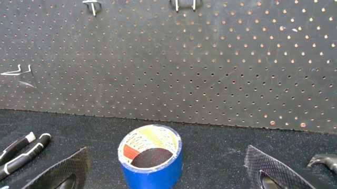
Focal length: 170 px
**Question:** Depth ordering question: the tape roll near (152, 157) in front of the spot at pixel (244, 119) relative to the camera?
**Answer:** yes

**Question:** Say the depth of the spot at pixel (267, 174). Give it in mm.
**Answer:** 78

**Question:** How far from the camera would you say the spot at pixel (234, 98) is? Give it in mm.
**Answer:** 322

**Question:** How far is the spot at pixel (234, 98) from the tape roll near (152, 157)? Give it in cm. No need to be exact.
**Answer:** 18

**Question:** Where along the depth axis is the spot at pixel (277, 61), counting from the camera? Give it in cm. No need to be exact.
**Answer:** 28

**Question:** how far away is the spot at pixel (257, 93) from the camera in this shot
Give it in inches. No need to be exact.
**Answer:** 12

